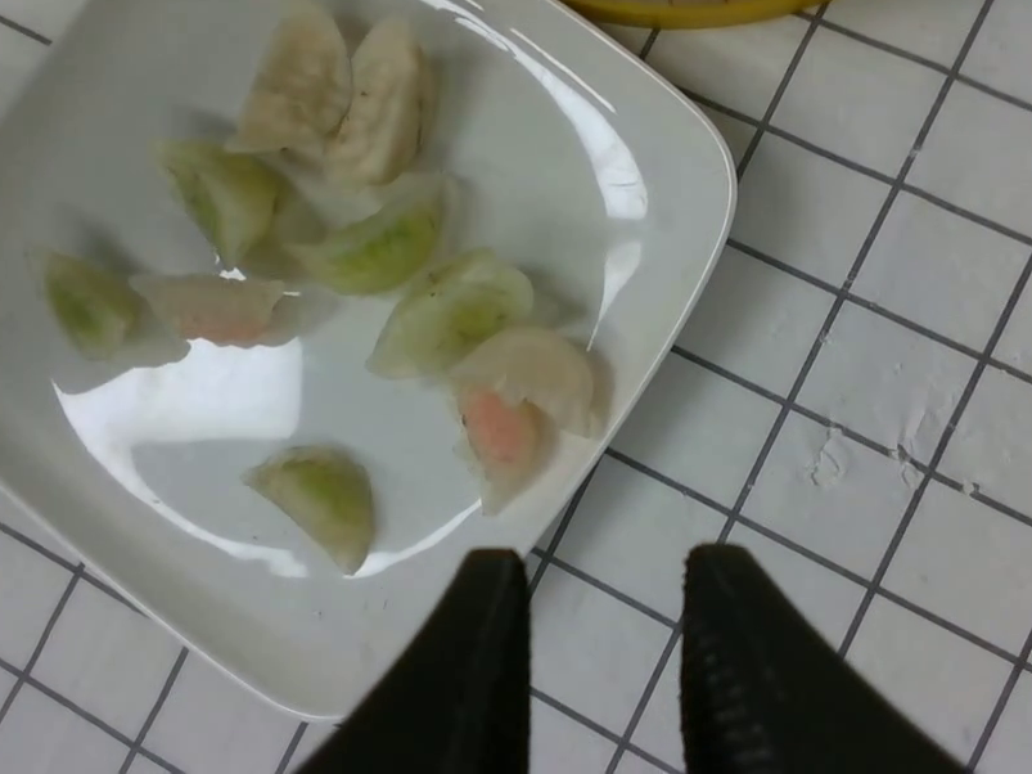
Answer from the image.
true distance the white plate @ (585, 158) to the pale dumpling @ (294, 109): 0.099 meters
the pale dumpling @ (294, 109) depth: 0.394 meters
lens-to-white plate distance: 0.394 meters
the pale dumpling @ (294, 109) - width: 0.033 meters
